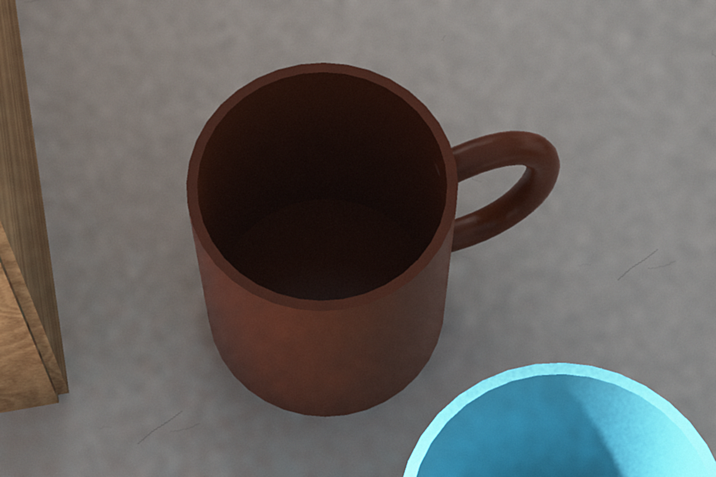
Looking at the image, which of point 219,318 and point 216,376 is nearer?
point 219,318

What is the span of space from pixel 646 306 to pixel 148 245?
6.29 inches

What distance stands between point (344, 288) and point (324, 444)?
0.051 metres

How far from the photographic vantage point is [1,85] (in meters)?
0.592

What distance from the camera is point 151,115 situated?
2.256 ft

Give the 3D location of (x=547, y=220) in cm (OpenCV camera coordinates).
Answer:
(6.1, -0.6, 67.4)

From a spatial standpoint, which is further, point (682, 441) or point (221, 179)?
point (221, 179)

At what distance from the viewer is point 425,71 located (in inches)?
27.31

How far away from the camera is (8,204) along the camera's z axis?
1.815 feet

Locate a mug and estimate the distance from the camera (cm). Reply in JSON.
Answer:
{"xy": [338, 227], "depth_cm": 66.8}

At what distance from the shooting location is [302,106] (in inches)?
23.92

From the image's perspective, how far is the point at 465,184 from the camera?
0.678 meters

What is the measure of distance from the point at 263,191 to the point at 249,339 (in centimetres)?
6.5

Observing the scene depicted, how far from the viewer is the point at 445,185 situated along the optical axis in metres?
0.582

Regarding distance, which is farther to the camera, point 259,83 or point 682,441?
point 259,83

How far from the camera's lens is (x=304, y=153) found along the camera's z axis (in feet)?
2.094

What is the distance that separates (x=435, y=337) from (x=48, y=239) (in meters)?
0.129

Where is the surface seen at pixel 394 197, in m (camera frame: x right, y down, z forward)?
(0.012, -0.013, 0.652)
